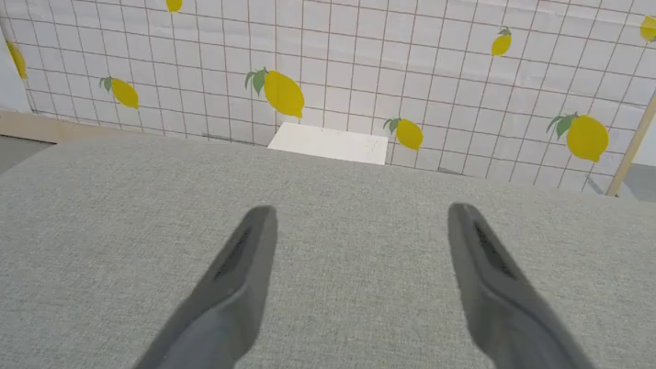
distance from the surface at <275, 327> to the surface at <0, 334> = 14 centimeters.
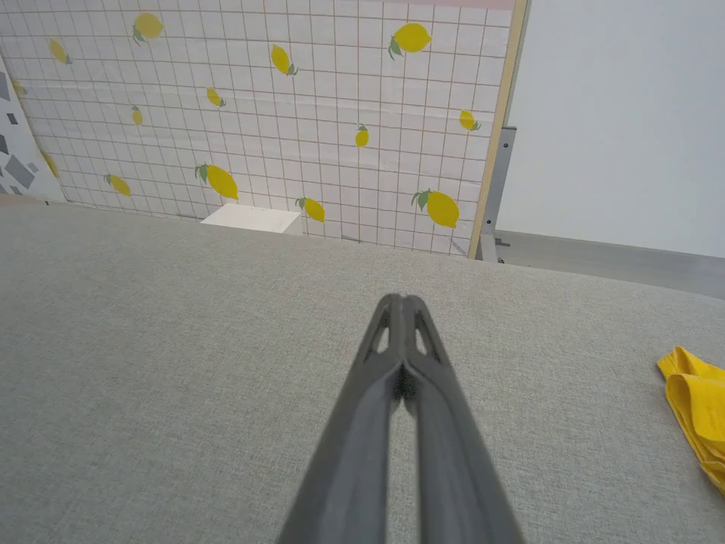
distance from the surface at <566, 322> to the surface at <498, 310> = 6 centimeters.
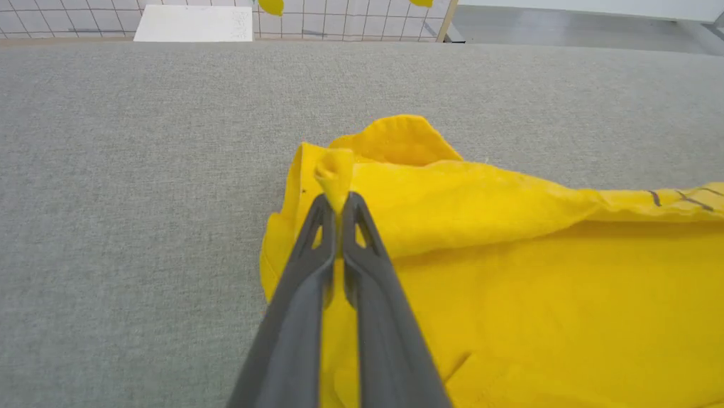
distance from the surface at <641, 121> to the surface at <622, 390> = 23 centimeters.
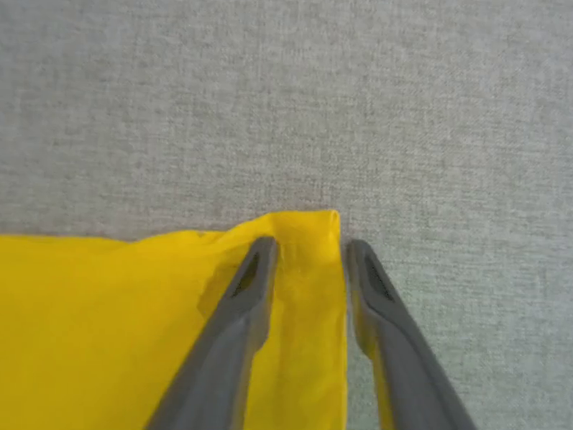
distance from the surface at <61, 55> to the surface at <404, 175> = 10 centimeters.
